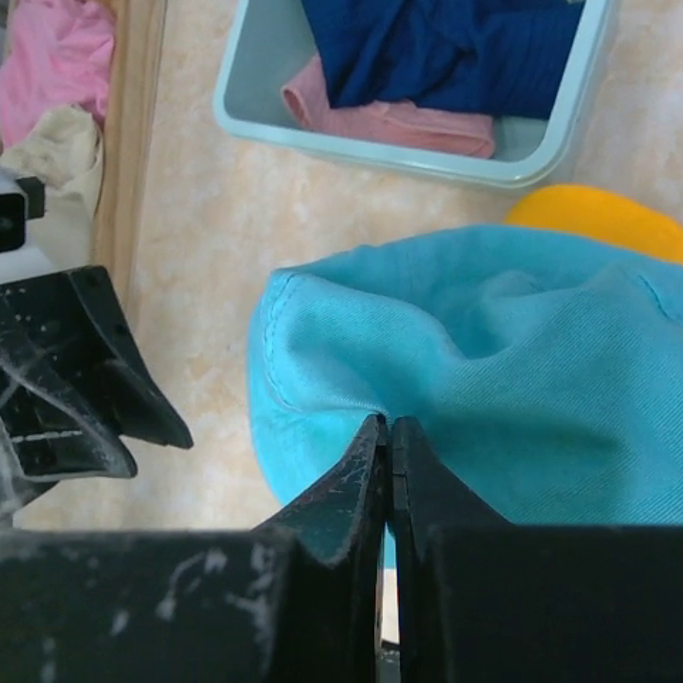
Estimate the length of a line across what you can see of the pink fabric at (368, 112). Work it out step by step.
Actual span ≈ 18.7 cm
Endpoints: (288, 84), (489, 155)
Apparent span = √((489 - 288)² + (155 - 84)²) = 213 px
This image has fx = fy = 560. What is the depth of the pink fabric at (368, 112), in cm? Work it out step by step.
Depth = focal length × actual span / apparent span = 560 × 18.7 / 213 = 49.2 cm
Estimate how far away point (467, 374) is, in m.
0.16
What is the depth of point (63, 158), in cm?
63.4
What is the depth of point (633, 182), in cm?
44.9
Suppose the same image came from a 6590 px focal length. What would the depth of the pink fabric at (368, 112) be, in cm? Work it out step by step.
Depth = focal length × actual span / apparent span = 6590 × 18.7 / 213 = 578.6 cm
